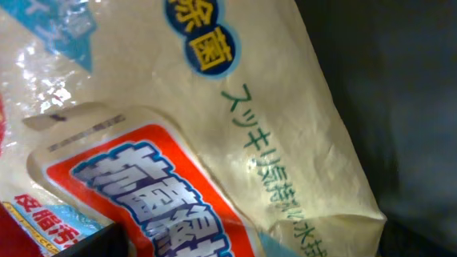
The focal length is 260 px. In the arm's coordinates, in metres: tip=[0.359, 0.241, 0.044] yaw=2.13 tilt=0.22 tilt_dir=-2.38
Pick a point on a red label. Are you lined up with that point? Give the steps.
Red label: pixel (134, 177)
Going straight down, the gripper lands at: (252, 236)
Gap right in the picture ≈ -0.036 m
Gap up in the picture ≈ 0.026 m
Picture right, in the arm's axes = (cos(yaw), sin(yaw)) = (cos(2.13), sin(2.13)) = (-0.531, 0.848)
Picture up, in the arm's axes = (-sin(yaw), cos(yaw)) = (-0.848, -0.531)
Move = gap right × picture right + gap up × picture up = -0.036 × (-0.531, 0.848) + 0.026 × (-0.848, -0.531) = (-0.003, -0.044) m
Goal = tip + move = (0.359, 0.241) + (-0.003, -0.044) = (0.356, 0.197) m
Length of the move = √((-0.003)² + (-0.044)²) = 0.044 m
Lined up (within 0.02 m)? 0.044 ≥ 0.02, so no
